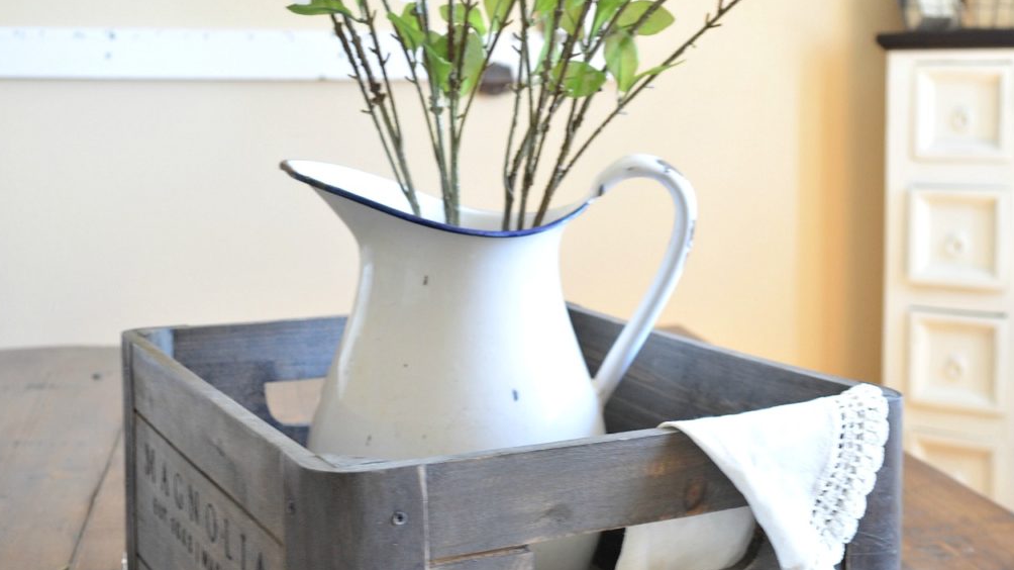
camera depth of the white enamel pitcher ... 4.0ft.
